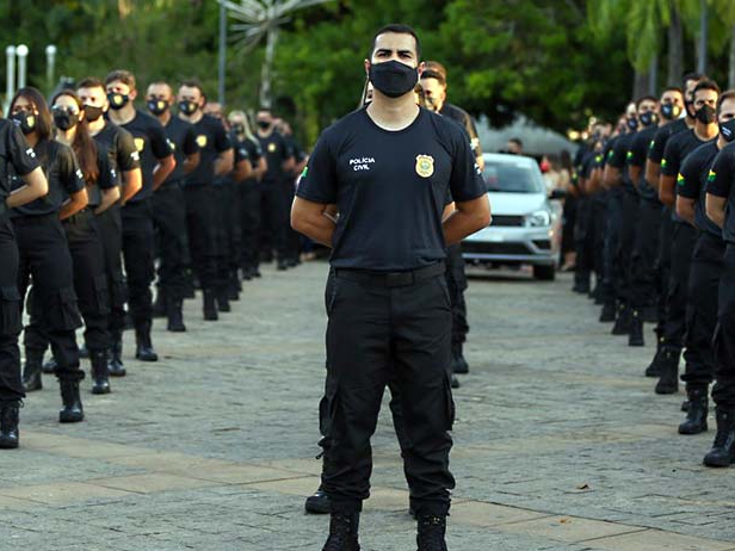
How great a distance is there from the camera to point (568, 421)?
41.1 feet

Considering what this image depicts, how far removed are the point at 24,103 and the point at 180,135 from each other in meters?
6.01

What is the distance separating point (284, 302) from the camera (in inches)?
895

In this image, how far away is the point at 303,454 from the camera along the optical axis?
10982mm

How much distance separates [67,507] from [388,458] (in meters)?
2.24

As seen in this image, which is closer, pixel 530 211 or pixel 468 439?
pixel 468 439

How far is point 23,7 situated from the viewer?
2634 inches

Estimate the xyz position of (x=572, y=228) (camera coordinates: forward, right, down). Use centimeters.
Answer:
(3019, 302, -70)

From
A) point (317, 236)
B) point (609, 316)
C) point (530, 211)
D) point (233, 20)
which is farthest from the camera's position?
point (233, 20)

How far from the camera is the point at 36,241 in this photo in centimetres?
1218

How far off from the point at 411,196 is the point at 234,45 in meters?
59.4

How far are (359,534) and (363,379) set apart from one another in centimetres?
108

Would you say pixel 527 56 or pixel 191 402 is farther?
pixel 527 56

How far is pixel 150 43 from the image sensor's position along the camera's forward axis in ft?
178

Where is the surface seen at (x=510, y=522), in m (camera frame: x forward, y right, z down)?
(8.94, 0.62, 1.08)

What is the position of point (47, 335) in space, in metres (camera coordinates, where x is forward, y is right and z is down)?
(12.47, -1.95, 0.37)

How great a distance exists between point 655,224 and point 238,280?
804cm

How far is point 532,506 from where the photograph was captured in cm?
935

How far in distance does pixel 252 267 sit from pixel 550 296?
14.3 feet

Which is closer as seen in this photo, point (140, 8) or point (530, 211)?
point (530, 211)

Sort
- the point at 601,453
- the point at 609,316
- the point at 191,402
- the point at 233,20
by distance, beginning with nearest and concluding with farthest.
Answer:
the point at 601,453 → the point at 191,402 → the point at 609,316 → the point at 233,20

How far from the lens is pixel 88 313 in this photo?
13.4 meters

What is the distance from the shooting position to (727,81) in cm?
4969
